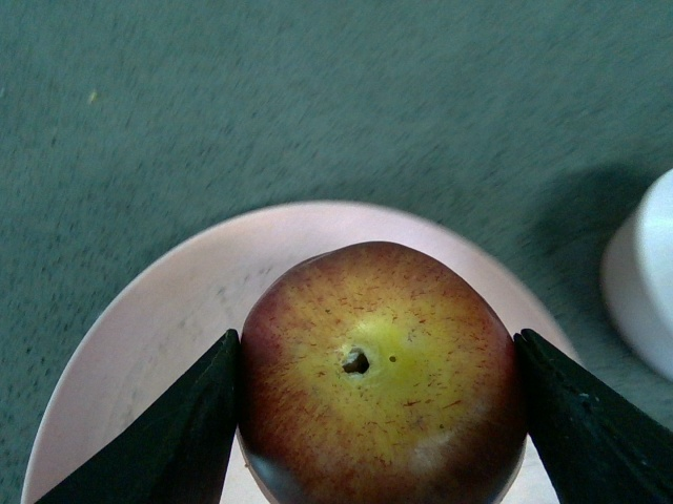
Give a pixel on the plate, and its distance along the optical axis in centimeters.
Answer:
(159, 327), 18.9 centimeters

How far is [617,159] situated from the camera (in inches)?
9.93

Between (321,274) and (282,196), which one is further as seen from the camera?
(282,196)

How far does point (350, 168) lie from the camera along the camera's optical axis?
0.242 m

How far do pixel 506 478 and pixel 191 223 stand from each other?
0.191 m

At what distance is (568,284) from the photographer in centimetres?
21.8

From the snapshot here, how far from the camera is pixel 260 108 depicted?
25.9 centimetres

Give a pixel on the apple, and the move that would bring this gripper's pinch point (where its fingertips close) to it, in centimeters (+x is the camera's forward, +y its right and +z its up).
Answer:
(381, 372), offset (-1.9, 0.0, -0.1)

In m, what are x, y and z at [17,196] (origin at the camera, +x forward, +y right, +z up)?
(0.230, -0.176, 0.034)

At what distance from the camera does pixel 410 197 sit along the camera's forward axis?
0.236 m

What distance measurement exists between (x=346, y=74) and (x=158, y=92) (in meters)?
0.121

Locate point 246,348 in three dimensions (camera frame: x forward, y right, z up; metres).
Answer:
(0.093, -0.020, -0.020)

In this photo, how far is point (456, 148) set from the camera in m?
0.251

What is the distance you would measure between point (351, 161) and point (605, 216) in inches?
5.80

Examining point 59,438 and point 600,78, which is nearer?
point 59,438

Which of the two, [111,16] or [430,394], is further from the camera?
[111,16]

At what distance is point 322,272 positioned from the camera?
0.313ft

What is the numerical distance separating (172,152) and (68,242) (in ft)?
0.243

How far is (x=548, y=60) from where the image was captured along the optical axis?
28.5cm
